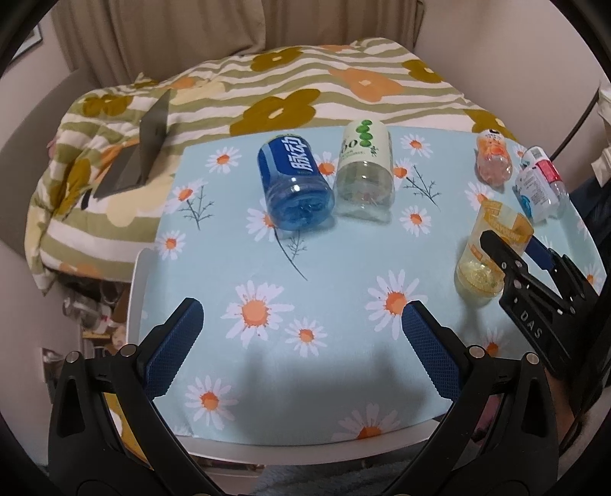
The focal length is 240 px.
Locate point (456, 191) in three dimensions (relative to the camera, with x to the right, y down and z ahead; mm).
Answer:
(207, -57, 271)

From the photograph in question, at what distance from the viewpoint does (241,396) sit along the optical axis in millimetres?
167

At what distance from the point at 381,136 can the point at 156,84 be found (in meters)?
1.45

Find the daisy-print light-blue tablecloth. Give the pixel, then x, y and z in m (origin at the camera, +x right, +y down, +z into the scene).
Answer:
(344, 267), at (0.039, 0.034, 0.229)

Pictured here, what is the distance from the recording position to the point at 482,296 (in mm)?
175

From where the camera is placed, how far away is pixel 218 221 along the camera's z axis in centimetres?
26.0

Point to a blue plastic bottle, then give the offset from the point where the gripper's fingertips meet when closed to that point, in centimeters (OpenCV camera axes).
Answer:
(294,185), offset (-0.9, -7.7, 7.4)

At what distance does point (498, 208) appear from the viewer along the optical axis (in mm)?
163

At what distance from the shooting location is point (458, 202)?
262mm

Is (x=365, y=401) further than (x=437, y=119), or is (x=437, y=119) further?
(x=437, y=119)

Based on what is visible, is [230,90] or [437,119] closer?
[437,119]

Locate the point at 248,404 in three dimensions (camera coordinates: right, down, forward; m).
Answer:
(-0.050, 0.152, 0.164)

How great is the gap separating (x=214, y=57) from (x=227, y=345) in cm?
146.7

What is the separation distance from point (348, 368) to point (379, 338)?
0.04m

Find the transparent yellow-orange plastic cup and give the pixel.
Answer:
(479, 270)

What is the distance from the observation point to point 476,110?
0.56 meters

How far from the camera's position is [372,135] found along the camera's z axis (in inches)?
9.20

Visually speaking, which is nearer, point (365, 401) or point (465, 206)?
point (365, 401)

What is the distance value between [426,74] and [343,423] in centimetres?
124.0

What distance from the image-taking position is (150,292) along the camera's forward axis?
0.20m
